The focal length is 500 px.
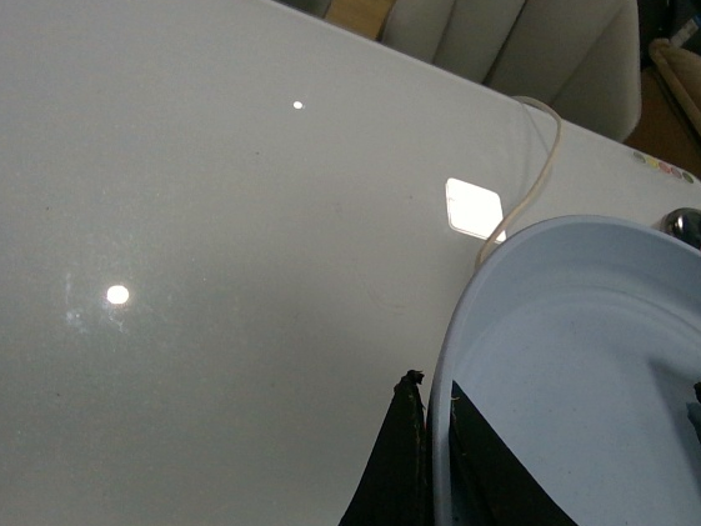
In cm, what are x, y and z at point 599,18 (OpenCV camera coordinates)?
(40.1, -39.5, 79.0)

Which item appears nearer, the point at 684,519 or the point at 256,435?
the point at 684,519

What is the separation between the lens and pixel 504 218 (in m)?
0.559

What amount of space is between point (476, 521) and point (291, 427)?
0.283m

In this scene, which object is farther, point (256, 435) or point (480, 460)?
point (256, 435)

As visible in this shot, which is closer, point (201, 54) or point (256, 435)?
point (256, 435)

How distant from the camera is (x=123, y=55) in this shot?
1.548 ft

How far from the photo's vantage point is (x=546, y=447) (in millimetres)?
122

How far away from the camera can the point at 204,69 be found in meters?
0.505

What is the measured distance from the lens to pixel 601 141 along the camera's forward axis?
764 millimetres

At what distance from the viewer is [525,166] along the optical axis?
25.15 inches

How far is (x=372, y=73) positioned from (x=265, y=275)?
0.348 metres

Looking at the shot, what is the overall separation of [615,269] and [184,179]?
34.9 centimetres

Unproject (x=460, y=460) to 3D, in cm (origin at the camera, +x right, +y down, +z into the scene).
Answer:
(1.7, 3.0, 7.5)

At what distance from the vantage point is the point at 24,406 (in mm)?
284

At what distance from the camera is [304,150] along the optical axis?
1.623 feet

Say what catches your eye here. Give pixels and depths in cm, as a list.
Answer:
- plate [567, 377]: 13.8 cm

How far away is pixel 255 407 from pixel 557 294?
23.9 cm
